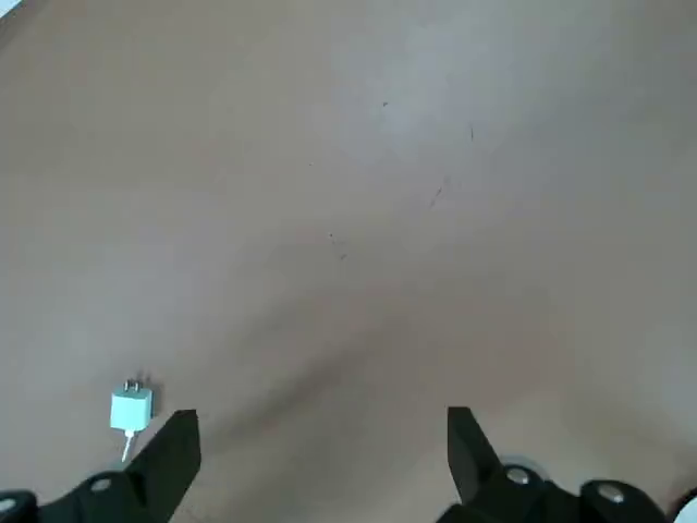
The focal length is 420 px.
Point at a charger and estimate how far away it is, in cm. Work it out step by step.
Location: (130, 410)
Edge pixels: (111, 419), (150, 421)
Span in pixels = sqrt((150 - 111)^2 + (421 - 419)^2) = 39 px
Physical span ≈ 4.5 cm
Distance from the camera = focal length * physical span / span in pixels = 420 * 4.5 / 39 = 48.5 cm
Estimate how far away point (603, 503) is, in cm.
8.7
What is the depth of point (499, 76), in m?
0.45
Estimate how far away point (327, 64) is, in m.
0.45
